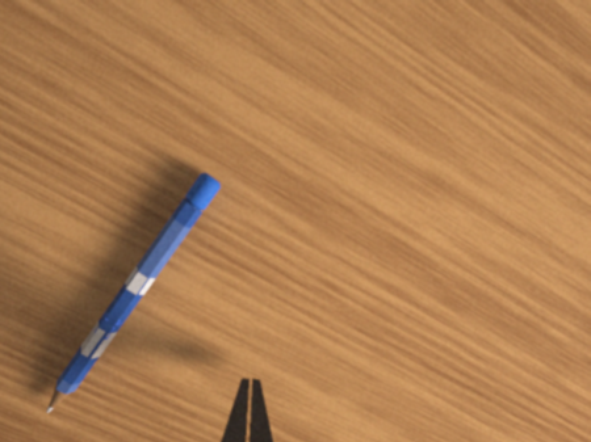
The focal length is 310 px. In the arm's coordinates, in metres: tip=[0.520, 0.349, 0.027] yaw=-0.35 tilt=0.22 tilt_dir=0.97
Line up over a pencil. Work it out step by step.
Pencil: pixel (135, 285)
Spot straight below the gripper: (250, 370)
Error right in the image ~ -0.038 m
Error up in the image ~ 0.035 m
Image right, in the arm's axes = (cos(yaw), sin(yaw)) = (cos(-0.35), sin(-0.35)) = (0.939, -0.343)
Image up, in the arm's axes = (-sin(yaw), cos(yaw)) = (0.343, 0.939)
Move = error right * image right + error up * image up = -0.038 * (0.939, -0.343) + 0.035 * (0.343, 0.939) = (-0.024, 0.046) m
New position = tip + move = (0.520, 0.349) + (-0.024, 0.046) = (0.496, 0.395) m
Length of the move = sqrt((-0.024)**2 + 0.046**2) = 0.052 m
Lined up already (within 0.02 m)? 0.052 >= 0.02, so no
